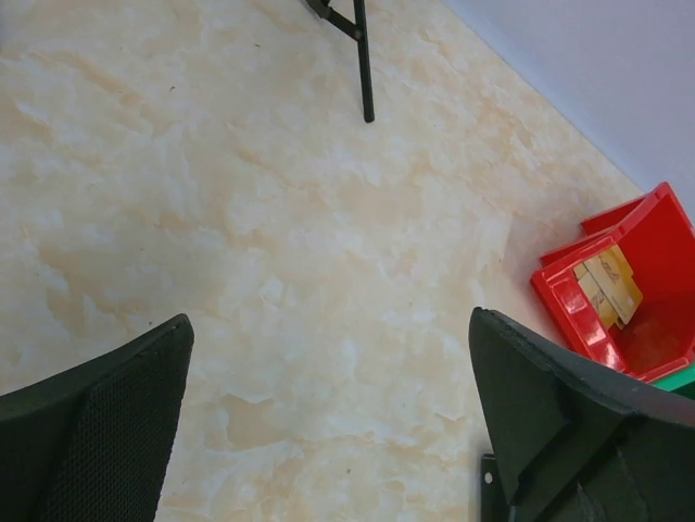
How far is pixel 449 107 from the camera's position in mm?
444

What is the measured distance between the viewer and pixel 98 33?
0.29 m

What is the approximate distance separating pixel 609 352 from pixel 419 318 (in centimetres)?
17.4

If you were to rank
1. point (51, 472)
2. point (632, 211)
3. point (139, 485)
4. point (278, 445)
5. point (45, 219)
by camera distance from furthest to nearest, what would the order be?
point (632, 211) > point (278, 445) > point (45, 219) > point (139, 485) > point (51, 472)

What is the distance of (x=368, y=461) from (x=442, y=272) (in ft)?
0.51

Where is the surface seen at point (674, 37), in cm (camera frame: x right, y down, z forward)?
(32.4, -22.1, 46.6)

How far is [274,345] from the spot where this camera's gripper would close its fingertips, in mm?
144

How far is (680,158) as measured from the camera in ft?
1.85

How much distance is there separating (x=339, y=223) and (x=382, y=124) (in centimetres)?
10.8

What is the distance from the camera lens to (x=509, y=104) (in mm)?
500

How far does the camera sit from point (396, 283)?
34.6cm

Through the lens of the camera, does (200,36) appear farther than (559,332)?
No

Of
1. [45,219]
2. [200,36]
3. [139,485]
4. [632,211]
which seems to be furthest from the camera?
[632,211]

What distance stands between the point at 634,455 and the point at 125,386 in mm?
94

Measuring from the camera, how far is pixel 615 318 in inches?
18.22

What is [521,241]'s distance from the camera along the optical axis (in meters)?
0.44

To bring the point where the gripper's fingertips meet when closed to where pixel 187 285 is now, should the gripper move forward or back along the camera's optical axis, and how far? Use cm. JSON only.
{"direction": "forward", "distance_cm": 11.8}

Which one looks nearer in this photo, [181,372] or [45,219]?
[181,372]

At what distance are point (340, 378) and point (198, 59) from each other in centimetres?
23.6

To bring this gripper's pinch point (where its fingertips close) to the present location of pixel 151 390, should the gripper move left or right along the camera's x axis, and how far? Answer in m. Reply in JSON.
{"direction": "left", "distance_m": 0.044}

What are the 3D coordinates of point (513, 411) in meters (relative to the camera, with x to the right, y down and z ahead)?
(0.041, 0.037, 0.116)

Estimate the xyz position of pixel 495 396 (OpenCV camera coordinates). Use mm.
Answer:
(41, 37, 129)

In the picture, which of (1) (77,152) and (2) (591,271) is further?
(2) (591,271)

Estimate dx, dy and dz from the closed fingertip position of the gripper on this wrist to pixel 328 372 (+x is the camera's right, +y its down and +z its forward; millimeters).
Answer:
(-9, 51, 147)

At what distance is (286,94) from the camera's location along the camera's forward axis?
34.9cm

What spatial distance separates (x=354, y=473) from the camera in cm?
28.4

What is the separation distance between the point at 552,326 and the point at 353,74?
27.9 centimetres
